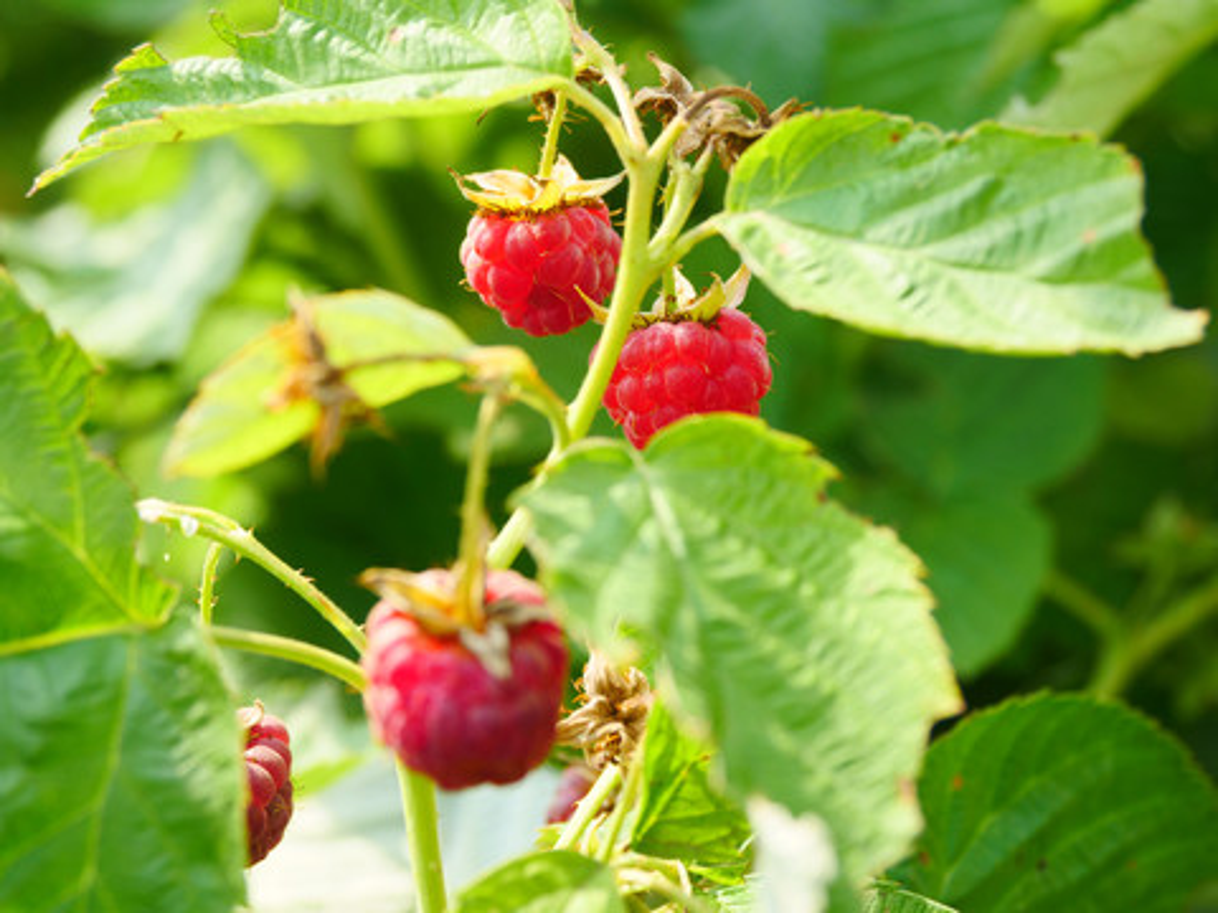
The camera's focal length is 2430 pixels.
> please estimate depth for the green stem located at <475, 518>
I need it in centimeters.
Estimated at 21.7cm.
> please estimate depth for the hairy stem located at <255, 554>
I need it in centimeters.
Estimated at 25.2cm.
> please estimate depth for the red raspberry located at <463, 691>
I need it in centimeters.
Estimated at 21.9cm.
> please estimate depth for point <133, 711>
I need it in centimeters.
Estimated at 22.8cm.
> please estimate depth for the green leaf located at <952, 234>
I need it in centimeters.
Estimated at 23.4cm.
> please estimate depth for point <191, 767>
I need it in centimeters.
Estimated at 22.4cm.
